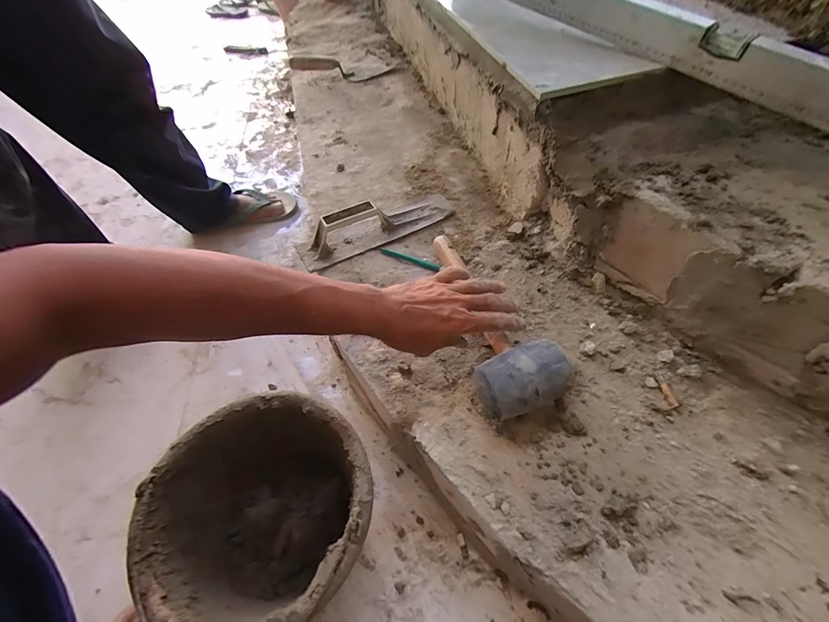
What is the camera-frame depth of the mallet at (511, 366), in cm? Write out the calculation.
Opposite edges: (445, 236), (498, 420)
True size across the view ≈ 25.6 cm
Size in the image = √((498 − 445)² + (420 − 236)²) = 191 px
Focal length ≈ 380 px
Depth = focal length × true size ÷ size in the image = 380 × 25.6 ÷ 191 = 50.9 cm
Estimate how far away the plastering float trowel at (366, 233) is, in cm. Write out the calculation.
Opposite edges: (298, 254), (443, 197)
True size across the view ≈ 26.2 cm
Size in the image = √((443 − 298)² + (254 − 197)²) = 156 px
Depth = focal length × true size ÷ size in the image = 380 × 26.2 ÷ 156 = 63.8 cm
